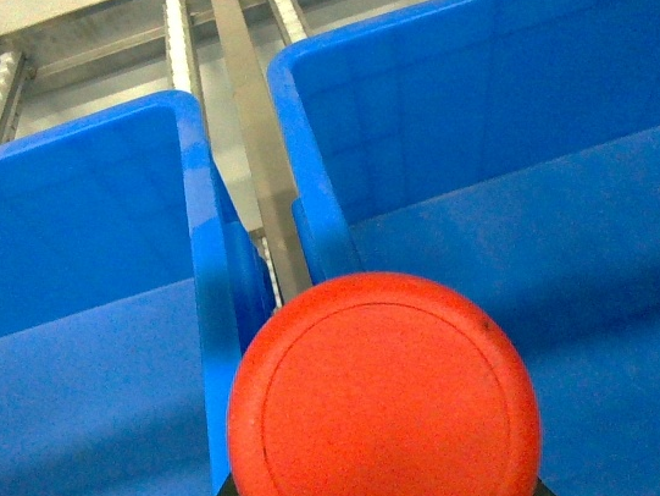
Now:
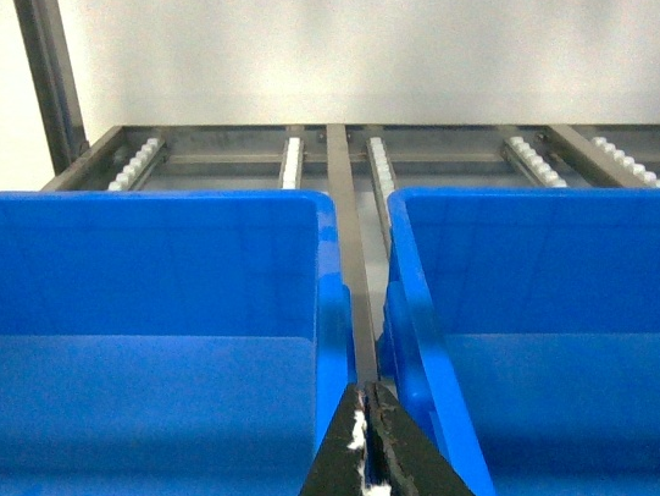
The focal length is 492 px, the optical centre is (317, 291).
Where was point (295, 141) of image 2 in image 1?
[174, 2]
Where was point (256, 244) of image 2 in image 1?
[127, 184]
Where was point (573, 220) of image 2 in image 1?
[522, 21]
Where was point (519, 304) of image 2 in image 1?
[475, 149]
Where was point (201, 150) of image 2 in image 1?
[70, 50]
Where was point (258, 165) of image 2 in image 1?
[142, 48]
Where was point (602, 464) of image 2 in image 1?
[605, 317]
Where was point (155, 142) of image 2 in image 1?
[9, 57]
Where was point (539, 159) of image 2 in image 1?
out of view
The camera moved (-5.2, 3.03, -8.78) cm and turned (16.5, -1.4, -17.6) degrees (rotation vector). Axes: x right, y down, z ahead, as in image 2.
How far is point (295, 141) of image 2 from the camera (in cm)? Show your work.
In image 1: (174, 2)
Lens distortion: small
Corrected for the turn = (174, 2) rotated by (-16.5, 1.4, 17.6) degrees = (265, 145)
Parallax in x = 265 - 295 = -30 px
Pixels from centre = 265 - 317 = -52 px
Depth = (focal length × move right - pixels from centre × move ahead) / parallax = (492 × (-5.2) - (-52) × (-8.78)) / (-30) = (-2558.4 - 456.56) / (-30) = -3014.96 / (-30) = 100.5 cm
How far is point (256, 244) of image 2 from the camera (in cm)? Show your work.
In image 1: (127, 184)
Lens distortion: small
Corrected for the turn = (127, 184) rotated by (-16.5, 1.4, 17.6) degrees = (165, 277)
Parallax in x = 165 - 256 = -91 px
Pixels from centre = 165 - 317 = -152 px
Depth = (focal length × move right - pixels from centre × move ahead) / parallax = (492 × (-5.2) - (-152) × (-8.78)) / (-91) = (-2558.4 - 1334.56) / (-91) = -3892.96 / (-91) = 42.8 cm
